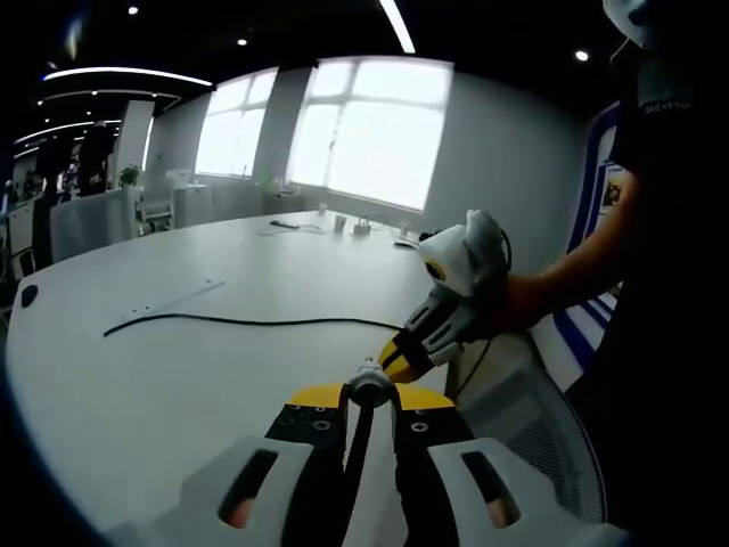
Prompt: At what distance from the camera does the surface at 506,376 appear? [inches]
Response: 10.6in

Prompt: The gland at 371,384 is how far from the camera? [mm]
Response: 112mm

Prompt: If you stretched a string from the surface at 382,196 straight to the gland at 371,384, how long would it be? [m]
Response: 2.616m

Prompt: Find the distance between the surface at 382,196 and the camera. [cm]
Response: 255.2cm

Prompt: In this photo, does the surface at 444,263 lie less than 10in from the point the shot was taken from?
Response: yes

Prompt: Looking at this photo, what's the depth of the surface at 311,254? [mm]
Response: 919mm

